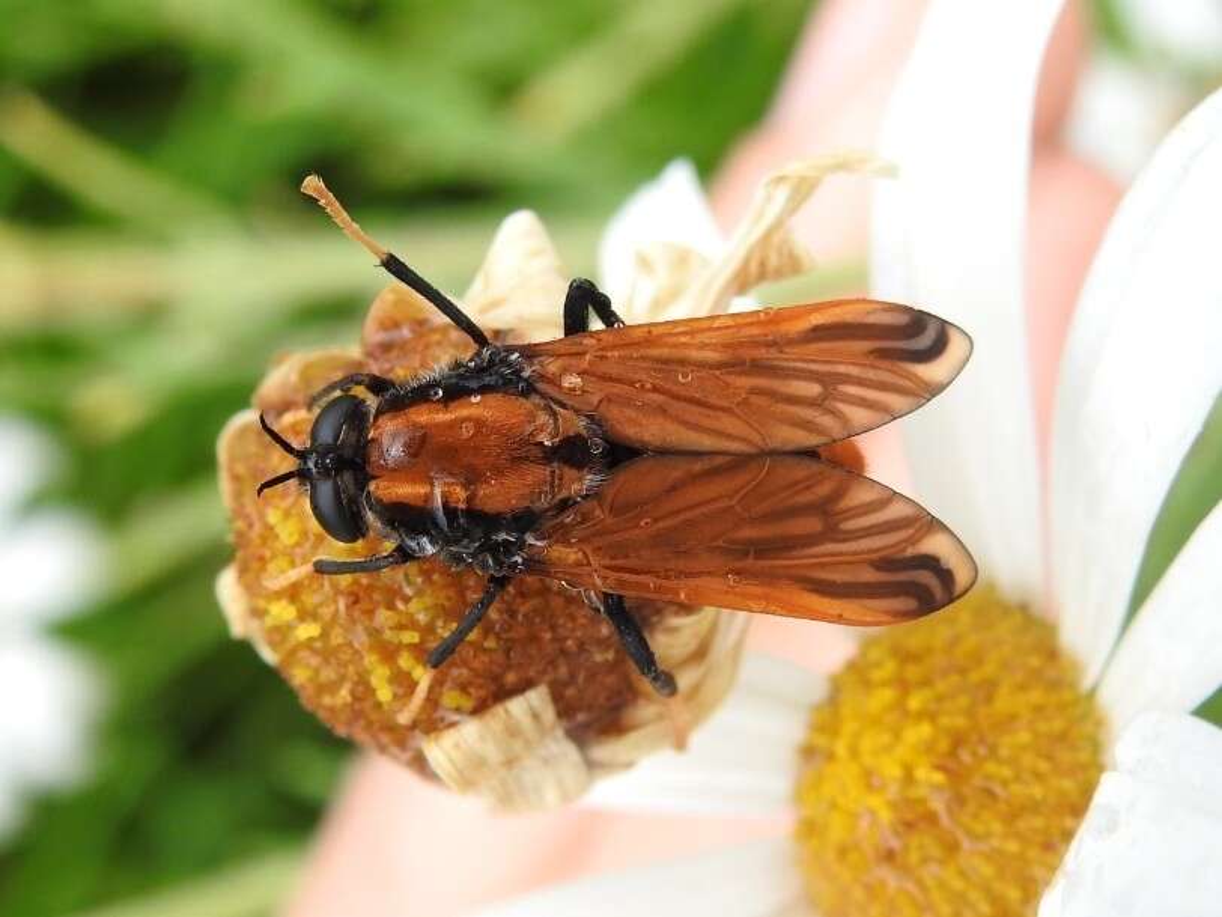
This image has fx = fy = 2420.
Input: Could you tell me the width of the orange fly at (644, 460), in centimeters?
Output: 1.2 cm wide.
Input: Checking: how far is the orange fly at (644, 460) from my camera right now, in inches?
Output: It's 3.2 in away.
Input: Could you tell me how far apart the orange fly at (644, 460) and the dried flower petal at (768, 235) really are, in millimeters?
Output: Roughly 9 mm in a straight line.
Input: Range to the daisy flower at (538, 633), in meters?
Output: Close to 0.082 m.
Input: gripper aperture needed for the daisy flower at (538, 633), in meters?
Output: roughly 0.022 m
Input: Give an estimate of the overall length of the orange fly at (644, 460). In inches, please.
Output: Probably 0.9 in.
